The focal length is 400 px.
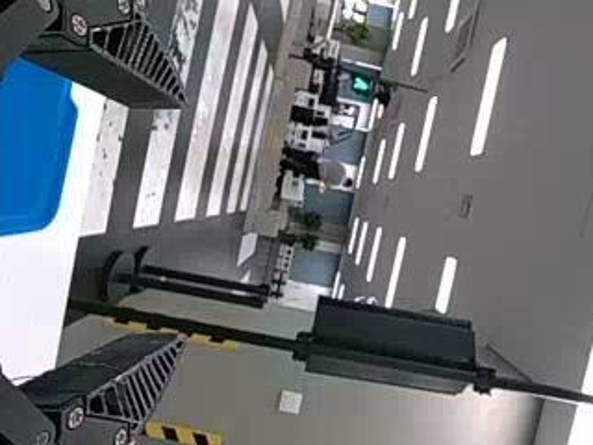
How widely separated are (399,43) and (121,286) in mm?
9704

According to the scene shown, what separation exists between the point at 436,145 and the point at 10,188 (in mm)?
5787

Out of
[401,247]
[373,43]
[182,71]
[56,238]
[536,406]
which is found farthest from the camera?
[373,43]

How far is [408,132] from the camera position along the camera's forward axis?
7542 millimetres

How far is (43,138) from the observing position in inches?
14.32

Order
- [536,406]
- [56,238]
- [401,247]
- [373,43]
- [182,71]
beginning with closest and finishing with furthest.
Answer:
[56,238], [536,406], [182,71], [401,247], [373,43]

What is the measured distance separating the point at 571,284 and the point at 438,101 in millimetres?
4417

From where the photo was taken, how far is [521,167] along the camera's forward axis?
307.7 cm

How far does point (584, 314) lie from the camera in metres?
2.086

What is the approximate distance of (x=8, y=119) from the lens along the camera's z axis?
14.01 inches

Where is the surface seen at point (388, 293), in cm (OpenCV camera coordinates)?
(151.0, 116.9, 646.3)

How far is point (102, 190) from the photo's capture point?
2043 millimetres

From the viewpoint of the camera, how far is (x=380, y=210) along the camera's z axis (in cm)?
854.4

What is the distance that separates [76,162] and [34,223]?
0.576 ft

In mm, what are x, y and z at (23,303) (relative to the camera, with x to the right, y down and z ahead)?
(-305, 91, 478)

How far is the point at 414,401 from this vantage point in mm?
2274

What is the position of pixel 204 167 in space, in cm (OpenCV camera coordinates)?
(-79.4, -48.2, 361.2)

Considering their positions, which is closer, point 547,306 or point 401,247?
point 547,306

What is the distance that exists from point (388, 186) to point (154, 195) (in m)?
6.280

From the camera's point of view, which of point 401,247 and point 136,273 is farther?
point 401,247

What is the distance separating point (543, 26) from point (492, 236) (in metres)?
1.812

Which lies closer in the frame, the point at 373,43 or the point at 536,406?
the point at 536,406

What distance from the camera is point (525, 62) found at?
3.335m
